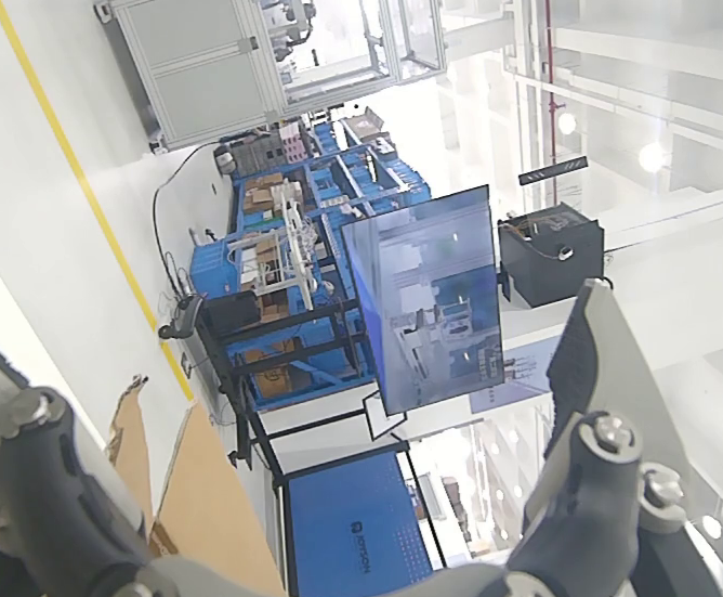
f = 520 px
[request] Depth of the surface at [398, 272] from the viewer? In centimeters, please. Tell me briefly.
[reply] Relative to the camera, the surface at [398, 272] sits at a depth of 287 cm.
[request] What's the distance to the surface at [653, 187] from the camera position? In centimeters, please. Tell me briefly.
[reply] From the viewpoint of this photo, the surface at [653, 187] is 551 cm away.
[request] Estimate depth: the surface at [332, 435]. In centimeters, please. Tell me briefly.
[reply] Looking through the camera, the surface at [332, 435] is about 394 cm away.
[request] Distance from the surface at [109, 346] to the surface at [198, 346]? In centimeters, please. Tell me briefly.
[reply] The estimated distance from the surface at [109, 346] to the surface at [198, 346] is 111 cm.
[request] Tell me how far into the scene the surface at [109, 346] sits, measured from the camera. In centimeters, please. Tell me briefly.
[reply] The surface at [109, 346] is at a depth of 197 cm.
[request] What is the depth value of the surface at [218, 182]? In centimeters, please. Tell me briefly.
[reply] The range from the camera to the surface at [218, 182] is 503 cm.
